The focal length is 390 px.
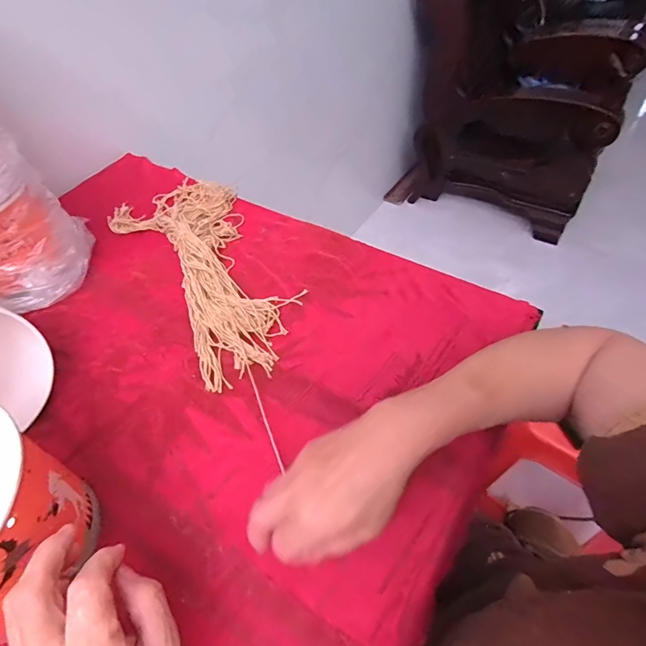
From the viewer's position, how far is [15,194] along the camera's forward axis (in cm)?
45.4

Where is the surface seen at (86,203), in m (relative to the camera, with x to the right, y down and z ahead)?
(-0.428, -0.216, 0.699)

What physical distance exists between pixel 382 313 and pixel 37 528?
1.233 ft

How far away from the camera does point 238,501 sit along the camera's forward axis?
0.353 metres

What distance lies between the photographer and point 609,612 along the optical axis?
22.1cm

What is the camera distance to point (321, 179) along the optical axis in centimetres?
208.0

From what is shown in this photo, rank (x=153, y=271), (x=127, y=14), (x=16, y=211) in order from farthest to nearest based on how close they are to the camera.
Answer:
(x=127, y=14) → (x=153, y=271) → (x=16, y=211)

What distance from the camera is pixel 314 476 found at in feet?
0.909

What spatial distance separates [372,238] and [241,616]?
6.407ft

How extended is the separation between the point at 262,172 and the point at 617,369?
7.018 ft

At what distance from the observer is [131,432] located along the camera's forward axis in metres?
0.403

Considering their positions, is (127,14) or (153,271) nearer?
(153,271)

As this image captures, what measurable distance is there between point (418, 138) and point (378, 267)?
4.807 feet

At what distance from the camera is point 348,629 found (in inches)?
11.42

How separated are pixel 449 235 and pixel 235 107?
4.150 feet

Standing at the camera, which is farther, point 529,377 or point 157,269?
point 157,269

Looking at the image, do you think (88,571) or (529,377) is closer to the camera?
(88,571)

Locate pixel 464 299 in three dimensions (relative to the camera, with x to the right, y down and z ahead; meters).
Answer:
(0.174, -0.029, 0.475)

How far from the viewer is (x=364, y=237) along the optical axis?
212.0 centimetres

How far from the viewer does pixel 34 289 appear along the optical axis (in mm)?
507

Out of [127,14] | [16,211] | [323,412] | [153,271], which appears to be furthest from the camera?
[127,14]

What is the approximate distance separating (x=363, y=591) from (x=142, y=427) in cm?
26.5

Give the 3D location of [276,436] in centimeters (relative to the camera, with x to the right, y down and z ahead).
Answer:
(-4.7, 11.4, 39.0)
